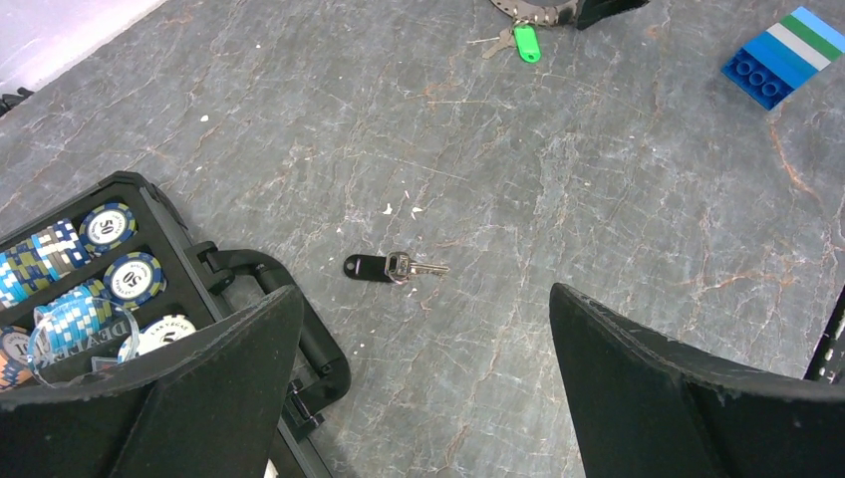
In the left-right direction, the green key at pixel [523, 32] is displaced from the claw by 10.5 centimetres to the right.
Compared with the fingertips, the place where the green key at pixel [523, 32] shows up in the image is higher.
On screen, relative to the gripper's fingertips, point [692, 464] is lower.
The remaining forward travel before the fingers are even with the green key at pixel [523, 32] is 37.8 centimetres.
